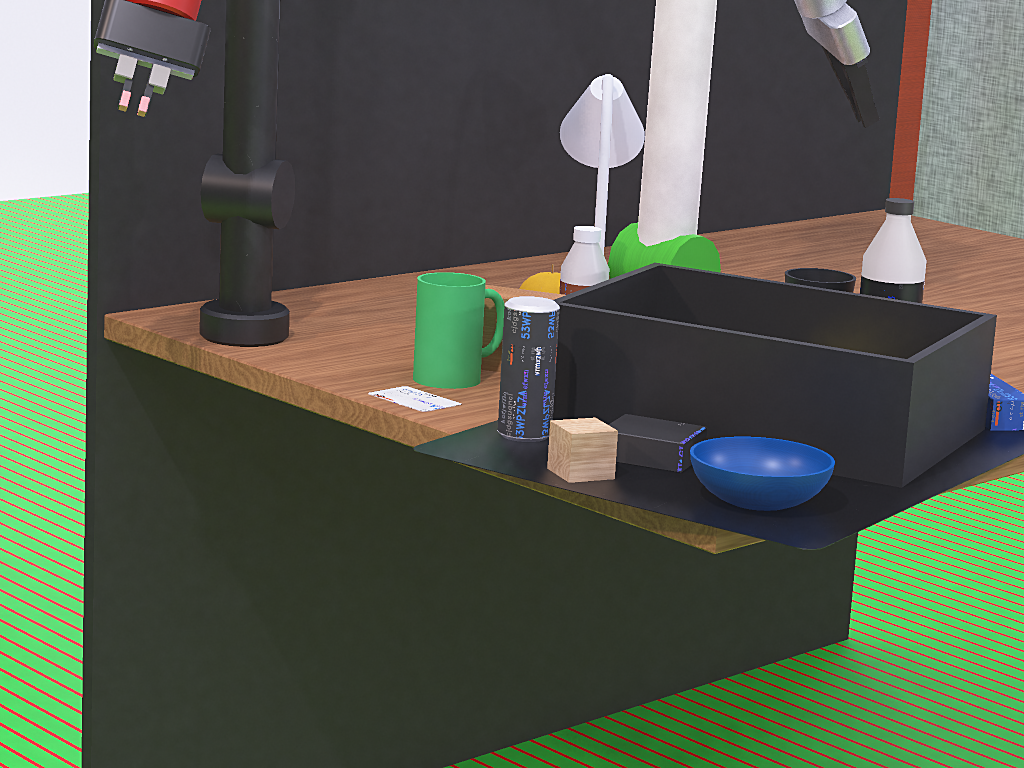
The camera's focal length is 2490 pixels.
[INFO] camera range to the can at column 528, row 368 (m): 2.38
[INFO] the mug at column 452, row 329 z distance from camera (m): 2.57
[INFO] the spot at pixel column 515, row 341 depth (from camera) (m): 2.38
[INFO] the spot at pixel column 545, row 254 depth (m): 3.31
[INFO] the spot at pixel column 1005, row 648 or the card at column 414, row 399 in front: card at column 414, row 399
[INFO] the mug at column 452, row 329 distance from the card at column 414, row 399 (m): 0.09
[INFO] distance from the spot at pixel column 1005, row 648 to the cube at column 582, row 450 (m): 1.88
